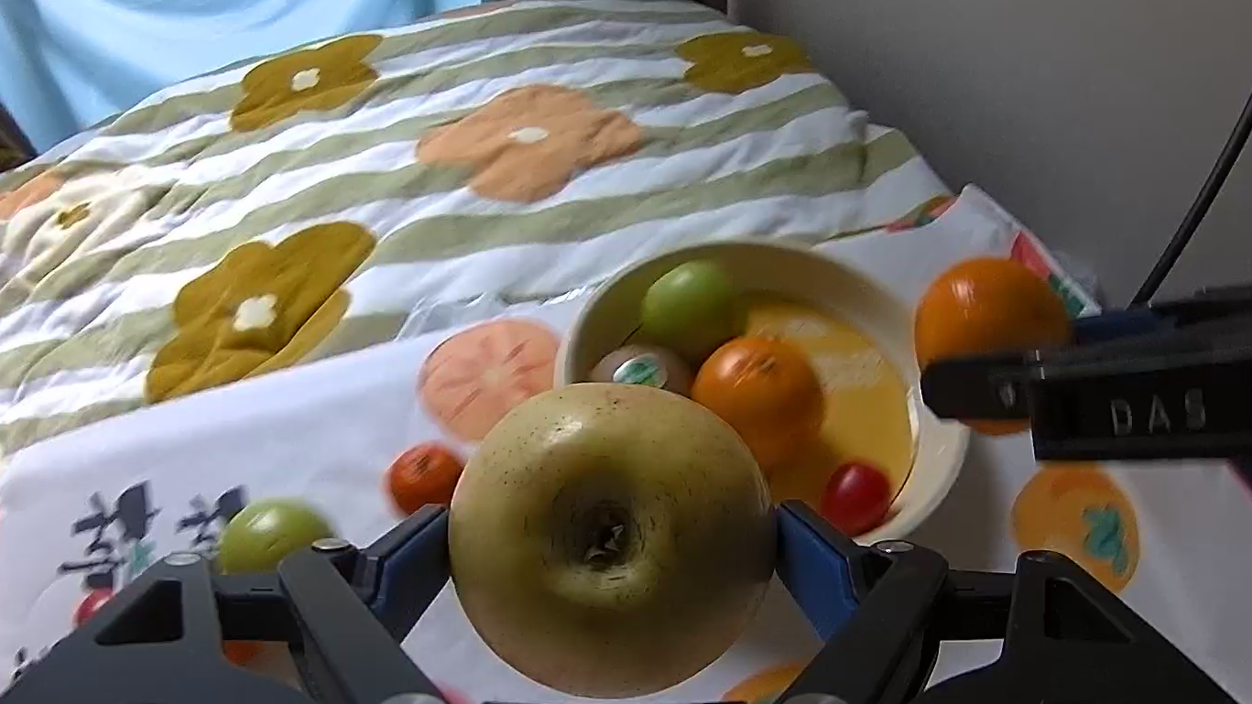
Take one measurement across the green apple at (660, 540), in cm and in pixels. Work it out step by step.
True size ≈ 6.2 cm
Edge pixels: (449, 540), (775, 540)
Apparent size = 775 − 449 = 326 px
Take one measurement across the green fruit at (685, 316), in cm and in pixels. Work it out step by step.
True size ≈ 4.9 cm
Edge pixels: (648, 341), (733, 284)
Apparent size = √((733 − 648)² + (341 − 284)²) = 102 px
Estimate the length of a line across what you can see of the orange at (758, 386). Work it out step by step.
True size ≈ 5.8 cm
Edge pixels: (720, 347), (811, 441)
Apparent size = √((811 − 720)² + (441 − 347)²) = 131 px
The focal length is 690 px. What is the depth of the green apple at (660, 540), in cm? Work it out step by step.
Depth = focal length × true size ÷ apparent size = 690 × 6.2 ÷ 326 = 13.1 cm
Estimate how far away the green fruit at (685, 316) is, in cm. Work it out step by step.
Depth = focal length × true size ÷ apparent size = 690 × 4.9 ÷ 102 = 33.1 cm
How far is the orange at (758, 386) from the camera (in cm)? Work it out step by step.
Depth = focal length × true size ÷ apparent size = 690 × 5.8 ÷ 131 = 30.5 cm
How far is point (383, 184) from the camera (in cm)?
78.4
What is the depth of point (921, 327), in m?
0.188
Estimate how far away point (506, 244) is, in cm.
71.1
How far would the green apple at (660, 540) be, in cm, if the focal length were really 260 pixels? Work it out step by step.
Depth = focal length × true size ÷ apparent size = 260 × 6.2 ÷ 326 = 4.9 cm
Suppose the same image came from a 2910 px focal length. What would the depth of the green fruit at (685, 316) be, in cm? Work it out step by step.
Depth = focal length × true size ÷ apparent size = 2910 × 4.9 ÷ 102 = 139.8 cm
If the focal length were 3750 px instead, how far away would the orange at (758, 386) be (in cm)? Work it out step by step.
Depth = focal length × true size ÷ apparent size = 3750 × 5.8 ÷ 131 = 166.0 cm
